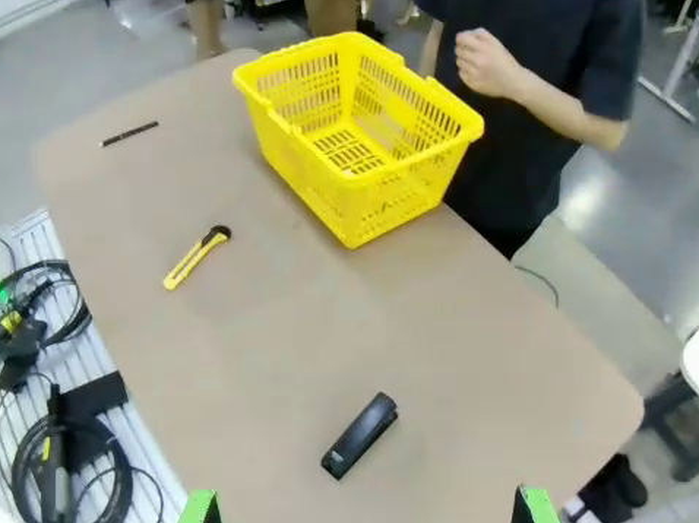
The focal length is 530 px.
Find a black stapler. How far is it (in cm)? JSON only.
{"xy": [360, 436], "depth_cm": 62.9}
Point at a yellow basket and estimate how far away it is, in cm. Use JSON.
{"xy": [354, 130], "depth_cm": 96.8}
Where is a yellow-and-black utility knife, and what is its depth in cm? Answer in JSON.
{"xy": [198, 257], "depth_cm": 80.2}
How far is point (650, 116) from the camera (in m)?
2.688
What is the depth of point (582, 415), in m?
0.707
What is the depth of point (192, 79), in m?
1.081
